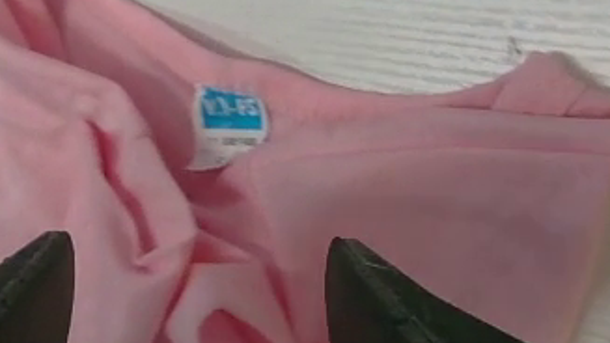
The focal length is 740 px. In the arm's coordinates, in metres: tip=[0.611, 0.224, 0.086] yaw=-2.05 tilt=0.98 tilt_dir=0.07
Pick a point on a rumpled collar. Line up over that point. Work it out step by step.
Rumpled collar: at (403, 181)
Going straight down, the gripper lands at: (346, 214)
Gap right in the image ≈ 0.016 m
Gap up in the image ≈ 0.010 m
Image right, in the arm's axes = (cos(yaw), sin(yaw)) = (cos(-2.05), sin(-2.05)) = (-0.461, -0.887)
Image up, in the arm's axes = (-sin(yaw), cos(yaw)) = (0.887, -0.461)
Move = gap right × image right + gap up × image up = 0.016 × (-0.461, -0.887) + 0.010 × (0.887, -0.461) = (0.001, -0.019) m
Goal = tip + move = (0.611, 0.224) + (0.001, -0.019) = (0.612, 0.205) m
Distance to move = √(0.001² + (-0.019)²) = 0.019 m
Lined up before moving (within 0.02 m)? 0.019 < 0.02, so yes
